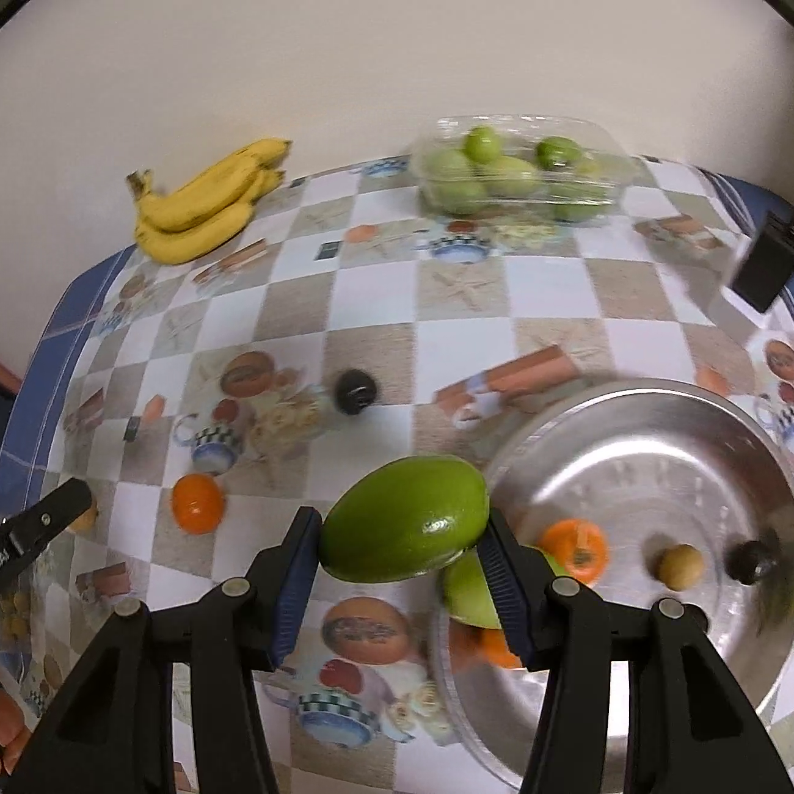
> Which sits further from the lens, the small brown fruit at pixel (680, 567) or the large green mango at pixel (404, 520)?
small brown fruit
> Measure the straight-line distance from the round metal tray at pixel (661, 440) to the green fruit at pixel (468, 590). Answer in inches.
6
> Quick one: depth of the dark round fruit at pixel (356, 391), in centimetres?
22
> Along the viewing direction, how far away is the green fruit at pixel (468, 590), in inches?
5
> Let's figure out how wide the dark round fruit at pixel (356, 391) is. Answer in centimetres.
3
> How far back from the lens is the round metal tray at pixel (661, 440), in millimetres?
180
